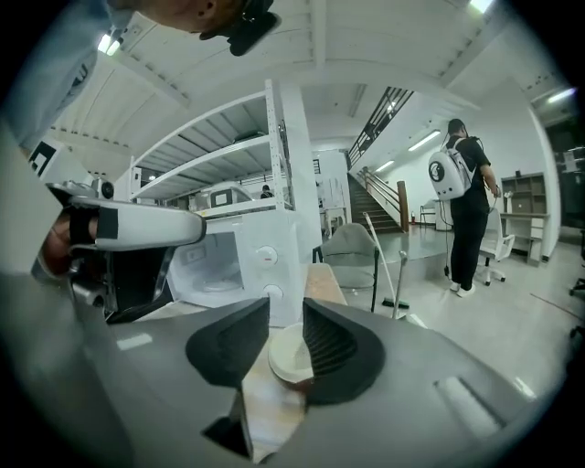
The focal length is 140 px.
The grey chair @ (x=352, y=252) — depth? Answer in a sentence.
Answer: It's 1.143 m away.
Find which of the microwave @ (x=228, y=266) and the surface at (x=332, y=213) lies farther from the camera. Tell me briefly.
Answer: the surface at (x=332, y=213)
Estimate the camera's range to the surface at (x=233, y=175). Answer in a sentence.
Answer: The depth is 1.356 m.
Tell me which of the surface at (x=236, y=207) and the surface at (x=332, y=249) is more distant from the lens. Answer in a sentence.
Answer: I think the surface at (x=332, y=249).
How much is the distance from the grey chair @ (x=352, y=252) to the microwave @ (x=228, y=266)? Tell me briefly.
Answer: Somewhere around 0.994 m.
